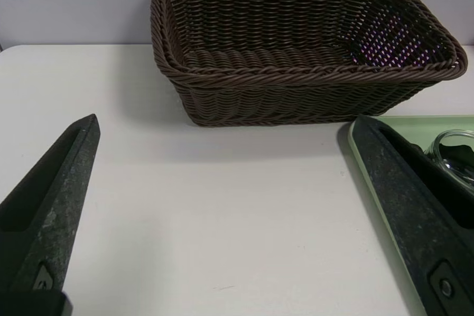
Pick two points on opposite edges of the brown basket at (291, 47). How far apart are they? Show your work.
Physical size ≈ 29.6 cm
Opposite edges: (153, 48), (457, 42)
Size in the image = √((457 - 153)² + (48 - 42)²) = 304 px
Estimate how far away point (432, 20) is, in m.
0.36
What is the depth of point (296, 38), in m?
0.47
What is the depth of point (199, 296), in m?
0.27
